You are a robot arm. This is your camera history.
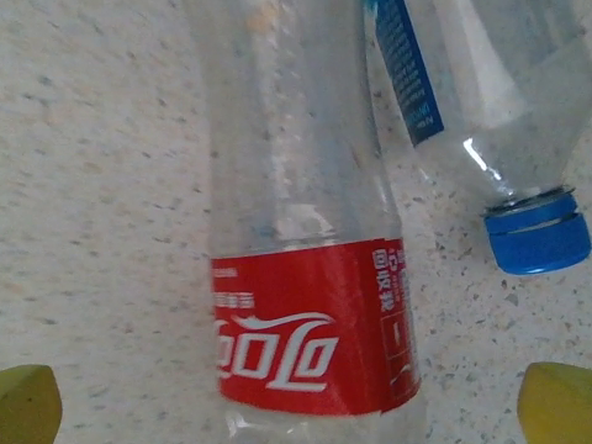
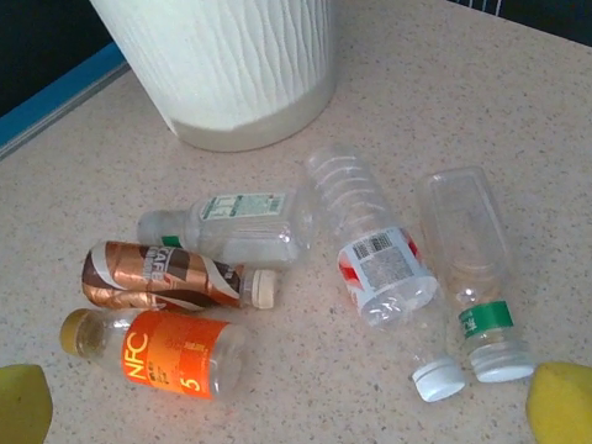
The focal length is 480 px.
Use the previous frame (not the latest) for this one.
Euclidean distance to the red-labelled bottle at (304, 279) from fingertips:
4.5 centimetres
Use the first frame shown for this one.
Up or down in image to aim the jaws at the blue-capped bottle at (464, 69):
up
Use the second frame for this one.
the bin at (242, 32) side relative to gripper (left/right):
left
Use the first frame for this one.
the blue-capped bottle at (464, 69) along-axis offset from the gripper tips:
8.1 centimetres
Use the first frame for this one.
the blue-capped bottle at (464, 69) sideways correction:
right 5.4 centimetres
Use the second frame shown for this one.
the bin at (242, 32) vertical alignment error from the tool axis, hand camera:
up 2.6 centimetres
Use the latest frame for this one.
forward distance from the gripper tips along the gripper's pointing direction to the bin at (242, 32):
36.5 centimetres
